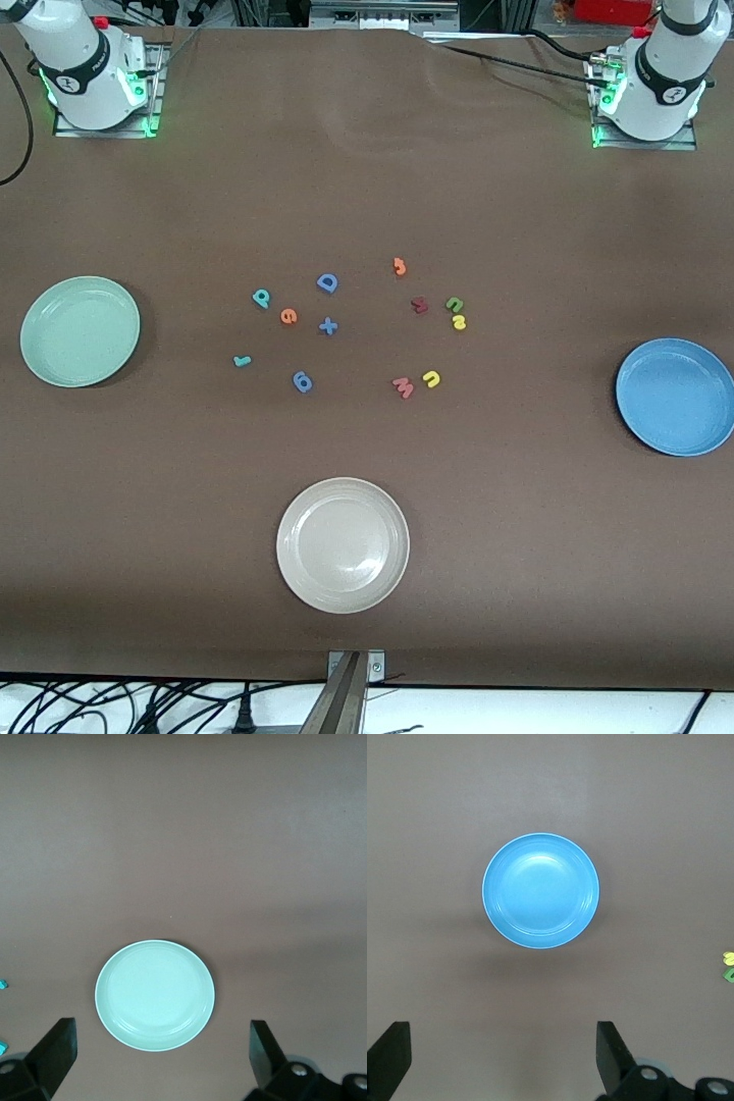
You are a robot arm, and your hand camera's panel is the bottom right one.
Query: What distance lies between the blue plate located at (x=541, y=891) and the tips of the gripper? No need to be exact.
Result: 40 cm, roughly.
